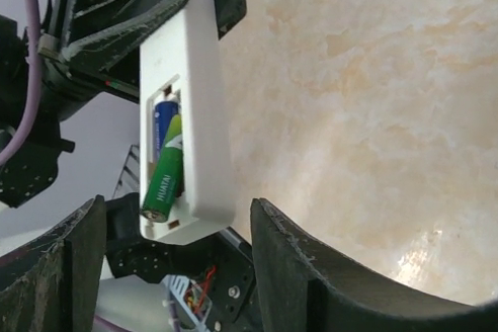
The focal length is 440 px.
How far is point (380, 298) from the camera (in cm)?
7.0
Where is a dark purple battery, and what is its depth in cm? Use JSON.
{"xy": [166, 108], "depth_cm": 17.8}
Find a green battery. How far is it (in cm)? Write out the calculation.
Location: (161, 194)
Opposite edges: (152, 221), (182, 134)
Span in the image = √((182 − 152)² + (221 − 134)²) = 92 px
Actual span ≈ 3.4 cm
Depth = focal length × actual span / span in the image = 440 × 3.4 / 92 = 16.3 cm
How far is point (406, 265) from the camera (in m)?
0.355
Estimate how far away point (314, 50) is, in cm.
49.1
